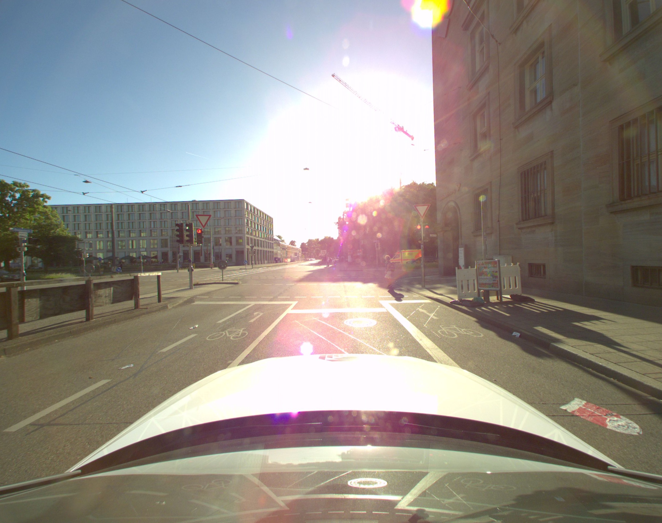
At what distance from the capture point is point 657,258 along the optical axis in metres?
5.77

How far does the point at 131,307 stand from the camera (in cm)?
814

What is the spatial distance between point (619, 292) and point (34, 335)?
45.1ft

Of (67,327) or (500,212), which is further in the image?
(500,212)

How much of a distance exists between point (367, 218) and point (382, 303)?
4465 centimetres

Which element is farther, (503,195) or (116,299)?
(503,195)

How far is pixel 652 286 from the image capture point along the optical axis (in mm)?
6024

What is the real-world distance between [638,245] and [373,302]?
22.8ft

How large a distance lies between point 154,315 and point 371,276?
16138 millimetres

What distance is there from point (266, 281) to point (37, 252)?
49432 mm

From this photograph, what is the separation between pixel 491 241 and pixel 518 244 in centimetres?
176

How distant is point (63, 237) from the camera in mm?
41282

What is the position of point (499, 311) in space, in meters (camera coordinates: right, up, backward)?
(4.09, -1.28, -6.19)

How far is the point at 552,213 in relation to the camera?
8.52m

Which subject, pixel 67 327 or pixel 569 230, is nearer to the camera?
pixel 67 327

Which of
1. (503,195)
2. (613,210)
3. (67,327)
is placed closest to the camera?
(67,327)

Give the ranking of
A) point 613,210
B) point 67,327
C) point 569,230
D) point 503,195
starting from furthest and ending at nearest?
point 503,195 → point 569,230 → point 613,210 → point 67,327

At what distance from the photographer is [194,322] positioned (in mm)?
6323

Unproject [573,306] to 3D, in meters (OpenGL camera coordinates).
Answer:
(6.00, -1.15, -6.24)

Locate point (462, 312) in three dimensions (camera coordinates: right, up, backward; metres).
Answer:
(3.50, -1.44, -6.85)

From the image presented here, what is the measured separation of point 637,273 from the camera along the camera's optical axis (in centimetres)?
635

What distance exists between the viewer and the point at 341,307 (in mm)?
8029

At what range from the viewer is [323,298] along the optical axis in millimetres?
9871
